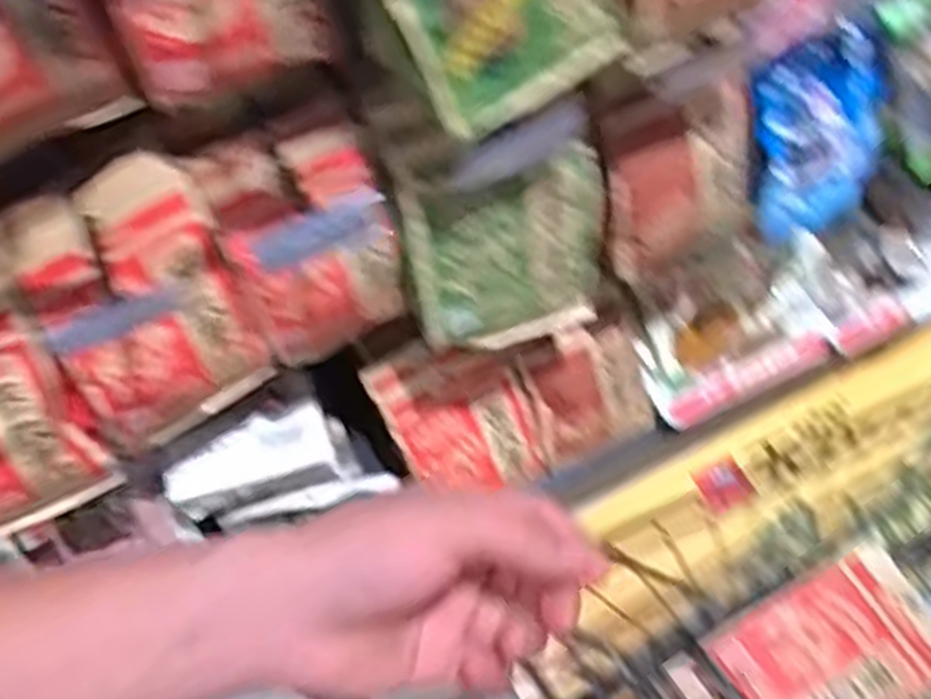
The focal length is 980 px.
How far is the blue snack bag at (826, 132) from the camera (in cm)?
95.8
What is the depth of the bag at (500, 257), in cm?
89.7
